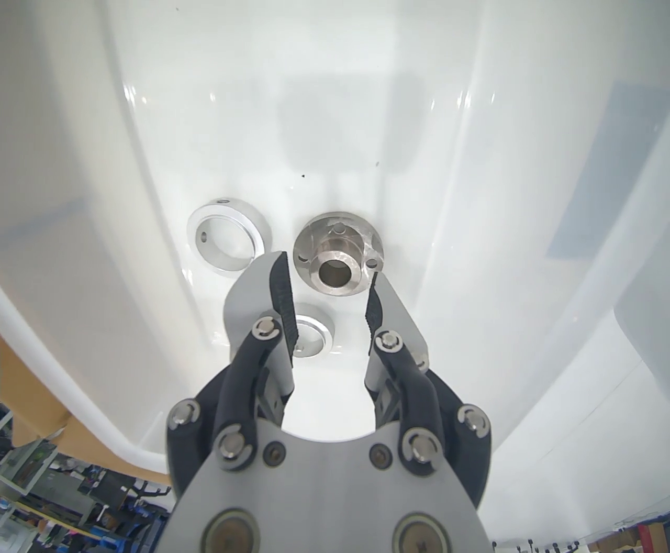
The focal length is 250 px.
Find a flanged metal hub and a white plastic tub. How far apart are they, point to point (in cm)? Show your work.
Flanged metal hub: pixel (337, 250), depth ≈ 13.5 cm
White plastic tub: pixel (523, 183), depth ≈ 12.6 cm
Gap in the image plane ≈ 10.3 cm
Depth gap = 13.5 - 12.6 = 0.9 cm
Distance = √(gap in the image plane² + depth gap²) = √(10.3² + 0.9²) = 10.3 cm
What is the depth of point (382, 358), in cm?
8.4
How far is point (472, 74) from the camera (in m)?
0.10
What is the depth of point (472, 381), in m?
0.22
